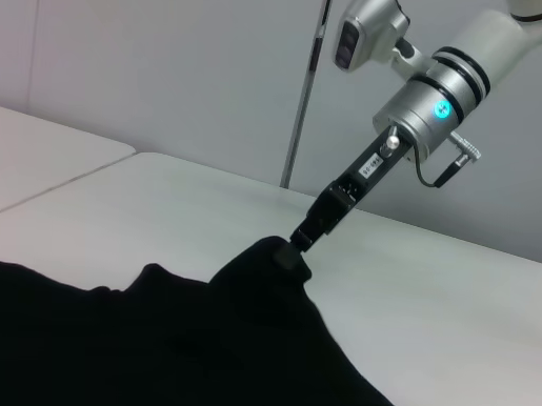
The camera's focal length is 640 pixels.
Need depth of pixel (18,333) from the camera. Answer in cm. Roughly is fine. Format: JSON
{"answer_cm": 41}

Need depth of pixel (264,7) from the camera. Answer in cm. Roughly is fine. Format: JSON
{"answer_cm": 78}

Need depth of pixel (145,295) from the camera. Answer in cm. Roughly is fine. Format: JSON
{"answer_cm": 49}

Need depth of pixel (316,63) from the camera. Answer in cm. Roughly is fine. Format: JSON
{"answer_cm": 78}

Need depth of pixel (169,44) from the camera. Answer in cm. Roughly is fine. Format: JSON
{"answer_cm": 81}

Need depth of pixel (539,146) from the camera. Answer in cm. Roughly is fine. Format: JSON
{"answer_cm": 76}

